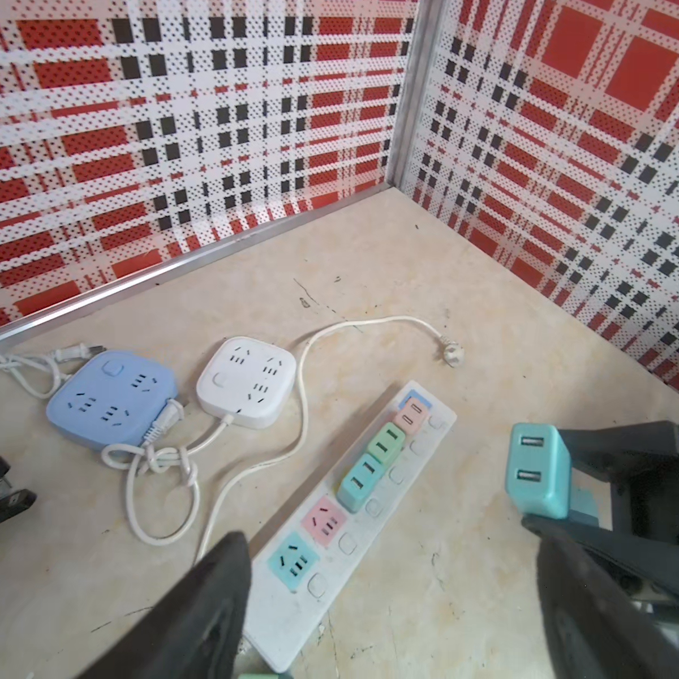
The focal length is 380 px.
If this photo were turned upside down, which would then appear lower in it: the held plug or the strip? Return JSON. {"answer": "the held plug"}
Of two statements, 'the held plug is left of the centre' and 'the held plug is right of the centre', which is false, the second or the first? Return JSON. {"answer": "the first"}
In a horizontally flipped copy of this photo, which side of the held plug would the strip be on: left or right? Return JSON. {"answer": "right"}
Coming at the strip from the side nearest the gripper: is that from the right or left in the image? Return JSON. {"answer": "right"}
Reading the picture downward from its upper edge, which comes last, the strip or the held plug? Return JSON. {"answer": "the strip"}
